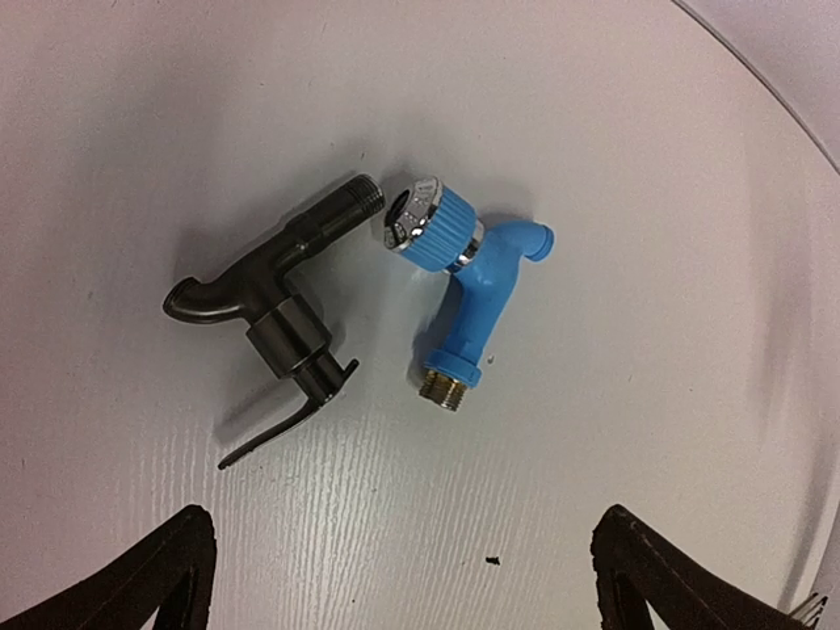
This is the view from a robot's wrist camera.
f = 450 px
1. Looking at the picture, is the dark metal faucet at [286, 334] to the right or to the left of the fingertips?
Left.
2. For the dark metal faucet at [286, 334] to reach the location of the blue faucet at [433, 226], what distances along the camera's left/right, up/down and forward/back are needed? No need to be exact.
Right 6 centimetres, up 4 centimetres, forward 1 centimetre.
